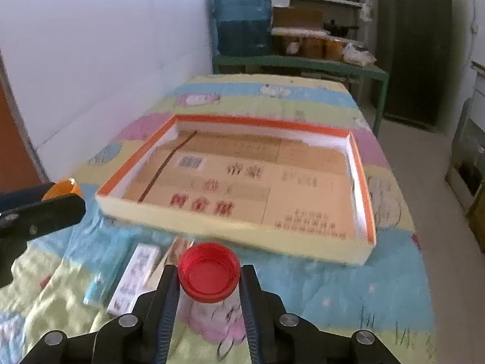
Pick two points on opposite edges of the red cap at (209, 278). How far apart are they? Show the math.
Real size ≈ 2.9 cm
Opposite edges: (209, 242), (209, 302)
Apparent size = 302 − 242 = 60 px
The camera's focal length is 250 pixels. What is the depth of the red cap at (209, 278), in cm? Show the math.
Distance = focal length × real size ÷ apparent size = 250 × 2.9 ÷ 60 = 12.1 cm
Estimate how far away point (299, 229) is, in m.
0.249
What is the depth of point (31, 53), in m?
0.240
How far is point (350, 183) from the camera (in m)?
0.290
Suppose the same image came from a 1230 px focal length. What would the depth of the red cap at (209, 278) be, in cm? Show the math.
Distance = focal length × real size ÷ apparent size = 1230 × 2.9 ÷ 60 = 59.5 cm
